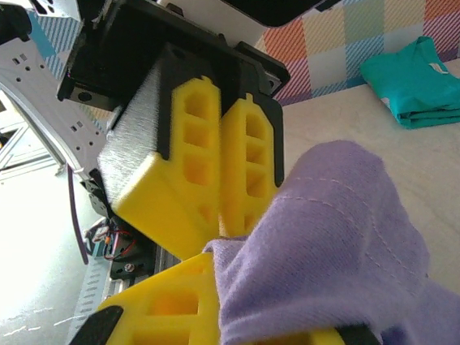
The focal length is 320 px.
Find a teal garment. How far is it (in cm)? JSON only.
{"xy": [411, 80], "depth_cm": 58.2}
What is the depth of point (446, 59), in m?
0.750
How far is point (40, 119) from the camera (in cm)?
40.6
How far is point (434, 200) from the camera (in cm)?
42.7
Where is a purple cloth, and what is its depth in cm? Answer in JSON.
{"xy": [336, 256], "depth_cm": 6.2}
